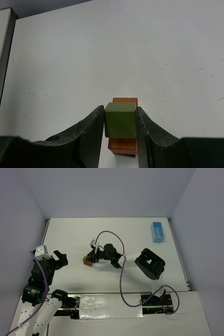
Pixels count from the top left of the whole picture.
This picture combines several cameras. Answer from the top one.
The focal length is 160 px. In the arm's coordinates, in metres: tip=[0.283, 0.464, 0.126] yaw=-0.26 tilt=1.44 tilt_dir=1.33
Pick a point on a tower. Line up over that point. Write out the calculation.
Tower: at (123, 145)
Going straight down, the gripper lands at: (119, 110)
Error right in the picture ~ 0.000 m
Error up in the picture ~ -0.022 m
Picture right, in the arm's axes = (cos(yaw), sin(yaw)) = (cos(-0.26), sin(-0.26)) = (0.966, -0.257)
Picture up, in the arm's axes = (-sin(yaw), cos(yaw)) = (0.257, 0.966)
Move = error right * picture right + error up * picture up = 0.000 * (0.966, -0.257) + (-0.022) * (0.257, 0.966) = (-0.006, -0.021) m
Goal = tip + move = (0.283, 0.464) + (-0.006, -0.021) = (0.277, 0.443) m
Distance to move = sqrt((-0.006)**2 + (-0.021)**2) = 0.022 m
Lined up already (within 0.02 m)? 0.022 >= 0.02, so no
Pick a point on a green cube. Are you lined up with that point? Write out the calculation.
Green cube: at (120, 122)
Going straight down, the gripper lands at: (119, 110)
Error right in the picture ~ 0.002 m
Error up in the picture ~ -0.011 m
Picture right, in the arm's axes = (cos(yaw), sin(yaw)) = (cos(-0.26), sin(-0.26)) = (0.966, -0.257)
Picture up, in the arm's axes = (-sin(yaw), cos(yaw)) = (0.257, 0.966)
Move = error right * picture right + error up * picture up = 0.002 * (0.966, -0.257) + (-0.011) * (0.257, 0.966) = (-0.001, -0.011) m
Goal = tip + move = (0.283, 0.464) + (-0.001, -0.011) = (0.282, 0.453) m
Distance to move = sqrt((-0.001)**2 + (-0.011)**2) = 0.011 m
Lined up (within 0.02 m)? 0.011 < 0.02, so yes
